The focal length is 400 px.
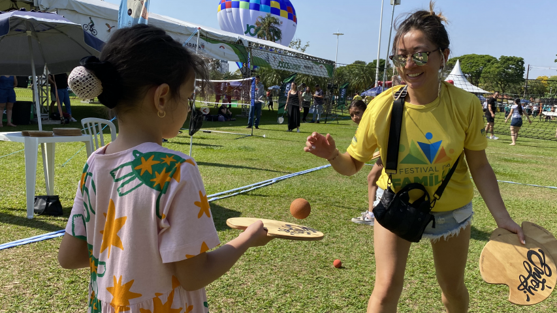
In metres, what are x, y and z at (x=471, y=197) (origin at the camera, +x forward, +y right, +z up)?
(2.39, 1.16, -0.25)

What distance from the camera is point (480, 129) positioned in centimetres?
227

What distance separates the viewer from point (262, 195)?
20.6 ft

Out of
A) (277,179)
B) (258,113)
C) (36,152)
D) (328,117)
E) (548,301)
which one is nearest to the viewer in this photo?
(548,301)

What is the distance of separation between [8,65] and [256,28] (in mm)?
39479

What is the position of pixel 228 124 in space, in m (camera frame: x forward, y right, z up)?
(18.84, -2.35, 1.50)

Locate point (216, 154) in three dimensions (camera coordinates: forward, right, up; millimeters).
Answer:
(9984, -1555, 57)

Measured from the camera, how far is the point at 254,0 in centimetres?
4303

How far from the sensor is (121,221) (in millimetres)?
1257

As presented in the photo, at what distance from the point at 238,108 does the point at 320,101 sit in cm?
924

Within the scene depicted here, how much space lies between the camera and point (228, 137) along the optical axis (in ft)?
45.6

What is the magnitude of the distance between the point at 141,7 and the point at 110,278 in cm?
443

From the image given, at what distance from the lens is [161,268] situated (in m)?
1.26

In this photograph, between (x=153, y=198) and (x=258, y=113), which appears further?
(x=258, y=113)

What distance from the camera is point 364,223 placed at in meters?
5.21

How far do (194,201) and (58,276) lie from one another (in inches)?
113

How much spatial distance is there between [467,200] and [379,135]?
65cm

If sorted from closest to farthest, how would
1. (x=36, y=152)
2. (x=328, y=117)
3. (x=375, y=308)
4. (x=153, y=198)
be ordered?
(x=153, y=198) < (x=375, y=308) < (x=36, y=152) < (x=328, y=117)

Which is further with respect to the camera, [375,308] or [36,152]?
[36,152]

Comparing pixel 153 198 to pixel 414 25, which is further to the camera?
pixel 414 25

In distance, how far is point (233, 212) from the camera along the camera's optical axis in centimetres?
529

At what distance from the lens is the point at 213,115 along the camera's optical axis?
810 inches

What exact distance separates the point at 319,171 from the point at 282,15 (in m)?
40.8
